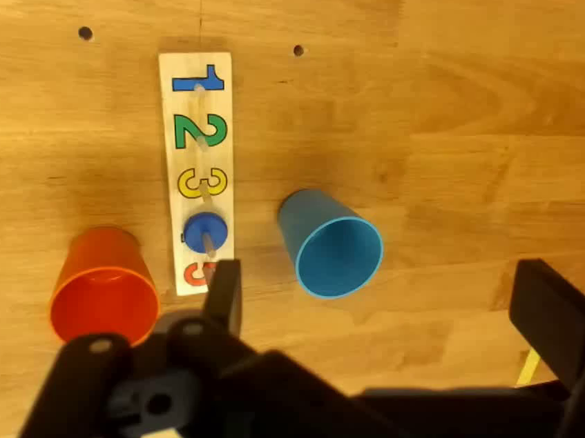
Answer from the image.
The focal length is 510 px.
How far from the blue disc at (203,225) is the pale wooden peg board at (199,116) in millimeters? 93 millimetres
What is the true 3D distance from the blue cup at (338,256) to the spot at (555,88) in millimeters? 278 millimetres
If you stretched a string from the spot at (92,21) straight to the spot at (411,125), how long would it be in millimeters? 283 millimetres
